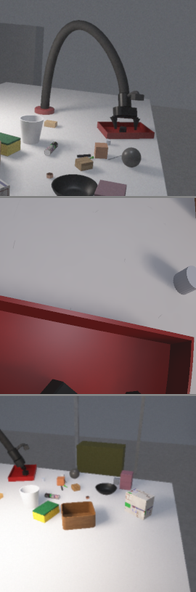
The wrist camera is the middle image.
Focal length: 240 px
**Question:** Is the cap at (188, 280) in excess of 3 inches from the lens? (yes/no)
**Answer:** Yes

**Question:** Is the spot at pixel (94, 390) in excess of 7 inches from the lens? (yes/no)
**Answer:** No

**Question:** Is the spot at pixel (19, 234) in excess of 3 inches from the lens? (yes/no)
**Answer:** Yes

